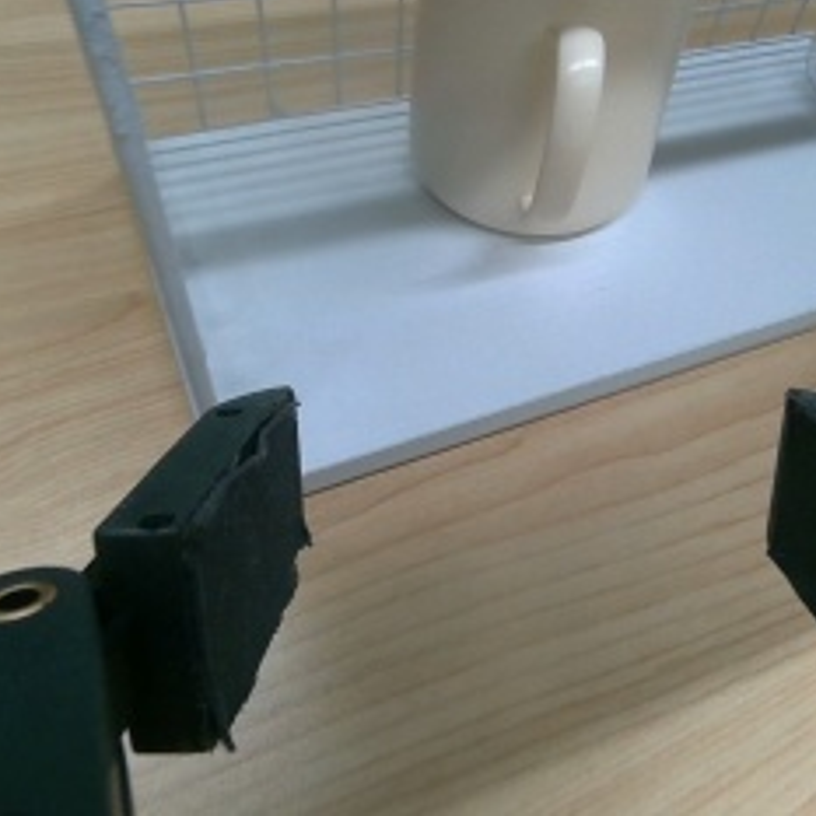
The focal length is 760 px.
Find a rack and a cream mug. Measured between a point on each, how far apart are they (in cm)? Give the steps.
Rack: at (443, 330), depth ≈ 22.8 cm
Cream mug: at (548, 50), depth ≈ 19.9 cm
Offset in the image plane ≈ 7.7 cm
Depth offset = 22.8 - 19.9 = 2.9 cm
Total distance = √(offset in the image plane² + depth offset²) = √(7.7² + 2.9²) = 8.2 cm
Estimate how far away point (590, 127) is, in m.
0.19
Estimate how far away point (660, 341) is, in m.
0.23
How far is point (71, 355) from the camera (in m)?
0.23
